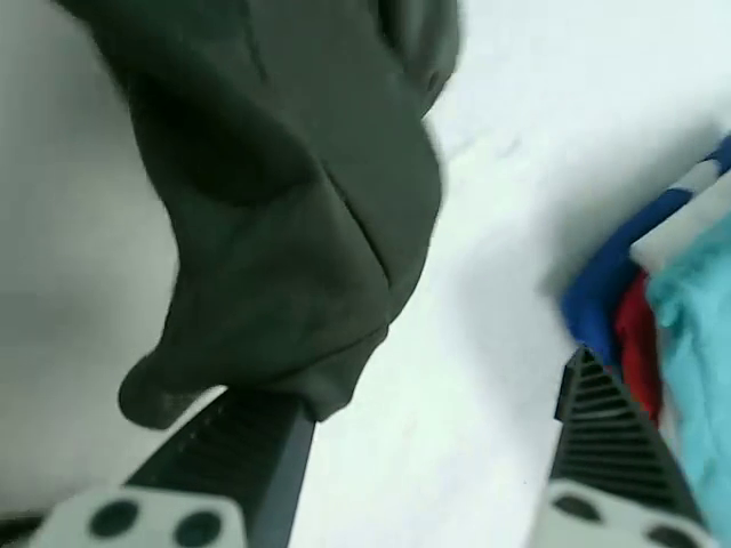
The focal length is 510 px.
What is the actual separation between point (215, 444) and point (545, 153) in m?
0.213

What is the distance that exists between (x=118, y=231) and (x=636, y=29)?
0.858 feet

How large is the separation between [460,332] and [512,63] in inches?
5.10

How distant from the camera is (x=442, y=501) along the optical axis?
24.4 cm

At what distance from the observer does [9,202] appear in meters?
0.198

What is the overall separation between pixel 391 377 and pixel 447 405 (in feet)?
0.103

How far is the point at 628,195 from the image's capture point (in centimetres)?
26.3

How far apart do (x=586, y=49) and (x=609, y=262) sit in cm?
10.5

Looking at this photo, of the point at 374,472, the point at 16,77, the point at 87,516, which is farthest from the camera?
the point at 374,472

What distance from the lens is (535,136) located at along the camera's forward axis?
9.80 inches

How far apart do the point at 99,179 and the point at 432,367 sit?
162mm

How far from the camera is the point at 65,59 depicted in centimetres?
20.0

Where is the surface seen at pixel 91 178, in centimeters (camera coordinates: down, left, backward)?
(-3.8, 11.3, -20.4)

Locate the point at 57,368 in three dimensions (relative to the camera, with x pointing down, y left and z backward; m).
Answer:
(0.037, 0.126, -0.204)

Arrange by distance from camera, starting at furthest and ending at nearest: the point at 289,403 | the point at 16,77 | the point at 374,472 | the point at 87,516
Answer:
the point at 374,472 → the point at 16,77 → the point at 289,403 → the point at 87,516

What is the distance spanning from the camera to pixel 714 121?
0.896 ft

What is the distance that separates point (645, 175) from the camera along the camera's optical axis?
26.5 cm

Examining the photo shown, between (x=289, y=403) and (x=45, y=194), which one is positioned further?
(x=45, y=194)

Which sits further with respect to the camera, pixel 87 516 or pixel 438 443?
pixel 438 443

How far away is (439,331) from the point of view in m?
0.242

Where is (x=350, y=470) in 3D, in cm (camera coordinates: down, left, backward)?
(8.9, 1.3, -23.3)

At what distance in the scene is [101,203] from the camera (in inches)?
8.09
